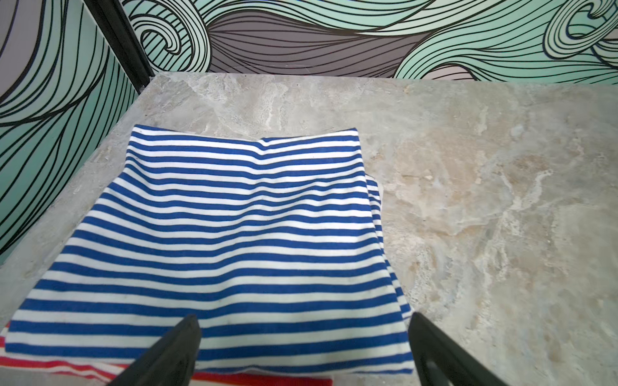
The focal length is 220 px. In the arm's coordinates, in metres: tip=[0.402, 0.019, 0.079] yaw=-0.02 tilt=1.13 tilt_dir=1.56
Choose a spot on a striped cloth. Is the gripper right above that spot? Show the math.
Striped cloth: at (230, 231)
Where the gripper would land: (304, 341)
Error right in the image ≈ -0.064 m
Error up in the image ≈ 0.076 m
Image right, in the arm's axes = (cos(yaw), sin(yaw)) = (cos(-0.02), sin(-0.02)) = (1.000, -0.020)
Image up, in the arm's axes = (-sin(yaw), cos(yaw)) = (0.020, 1.000)
Move = error right × image right + error up × image up = -0.064 × (1.000, -0.020) + 0.076 × (0.020, 1.000) = (-0.062, 0.077) m
New position = tip + move = (0.402, 0.019) + (-0.062, 0.077) = (0.340, 0.096) m
Distance to move = √((-0.062)² + 0.077²) = 0.099 m
Lined up (within 0.02 m)? 0.099 ≥ 0.02, so no
